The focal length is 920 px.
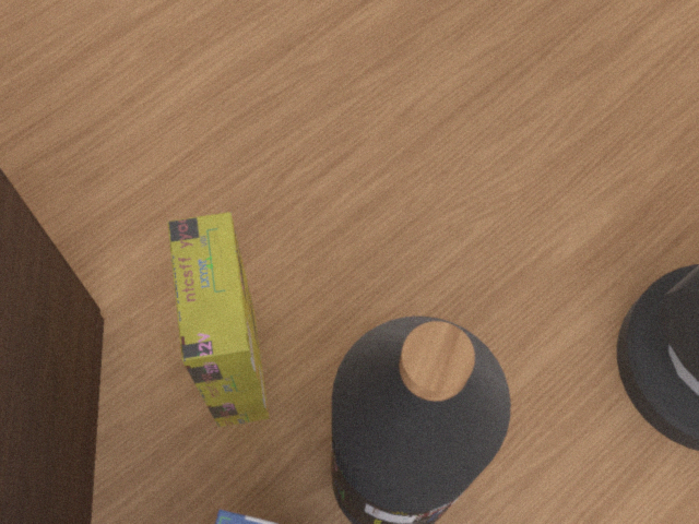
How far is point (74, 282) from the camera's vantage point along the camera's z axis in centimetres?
62.7

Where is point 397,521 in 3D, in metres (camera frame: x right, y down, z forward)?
(0.028, 0.154, 0.548)

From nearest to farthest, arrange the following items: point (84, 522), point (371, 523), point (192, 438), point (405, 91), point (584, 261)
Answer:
point (371, 523), point (84, 522), point (192, 438), point (584, 261), point (405, 91)

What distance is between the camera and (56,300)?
0.582 meters

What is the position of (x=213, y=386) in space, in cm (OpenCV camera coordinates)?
(-8.5, 7.8, 57.6)

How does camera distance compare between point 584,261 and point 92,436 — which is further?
point 584,261

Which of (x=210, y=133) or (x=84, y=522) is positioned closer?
(x=84, y=522)

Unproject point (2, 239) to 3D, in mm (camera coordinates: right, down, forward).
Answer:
(-183, -12, 488)

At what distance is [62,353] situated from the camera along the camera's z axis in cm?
59.4

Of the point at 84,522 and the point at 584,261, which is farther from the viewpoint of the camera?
the point at 584,261

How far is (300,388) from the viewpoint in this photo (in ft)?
2.269

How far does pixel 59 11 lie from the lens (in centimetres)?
81.5

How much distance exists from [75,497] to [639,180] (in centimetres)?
49.9

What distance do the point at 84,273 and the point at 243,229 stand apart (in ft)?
0.420

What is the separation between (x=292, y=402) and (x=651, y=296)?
0.913 ft

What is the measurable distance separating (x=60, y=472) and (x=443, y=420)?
11.47 inches

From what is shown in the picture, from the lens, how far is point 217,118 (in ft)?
2.550

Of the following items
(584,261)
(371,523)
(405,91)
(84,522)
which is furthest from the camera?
(405,91)

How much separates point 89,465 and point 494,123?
0.421m

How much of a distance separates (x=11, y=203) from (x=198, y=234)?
104mm

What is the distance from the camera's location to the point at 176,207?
74.6 cm

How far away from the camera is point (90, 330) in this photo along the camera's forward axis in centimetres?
66.5

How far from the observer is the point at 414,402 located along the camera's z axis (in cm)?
39.7
